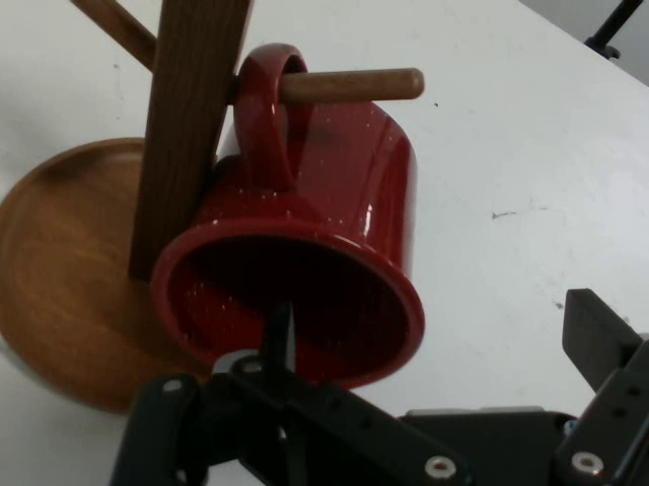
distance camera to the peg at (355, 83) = 186 millimeters.
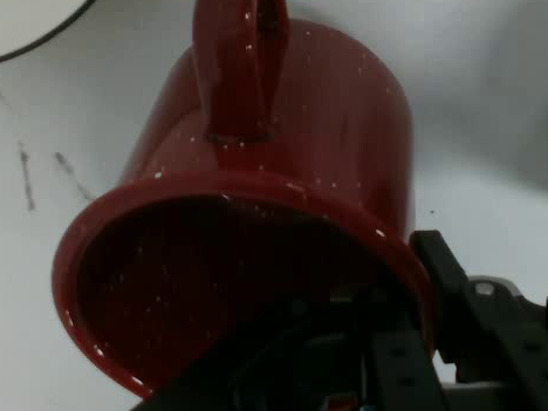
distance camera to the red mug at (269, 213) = 254 millimeters.
